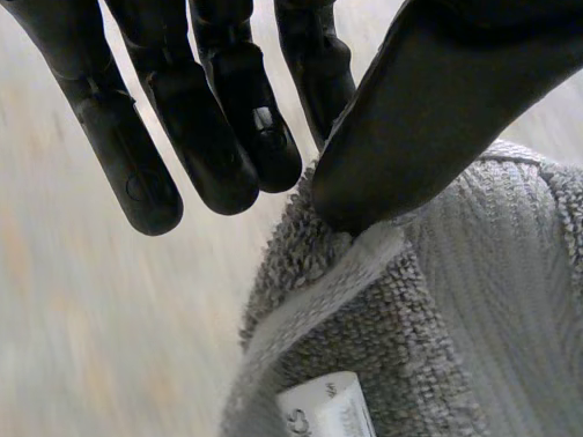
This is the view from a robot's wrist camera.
Estimate how far from the lens the spot at column 203, row 348 is. Roughly is fine. -> 44 cm
Please tell me the depth of the spot at column 39, row 321 as seen from the camera. Roughly is fine. -> 41 cm
How far into the scene is the spot at column 141, row 353, counting from the camera? Roughly is fine. -> 43 cm
How far does the camera sit from the spot at column 214, row 297? Roughly is fine. -> 46 cm
What's the distance from my viewpoint to the spot at column 34, row 332? Roughly is fine. -> 41 cm
Report the depth value at the spot at column 16, row 324. Roughly is fine. -> 41 cm
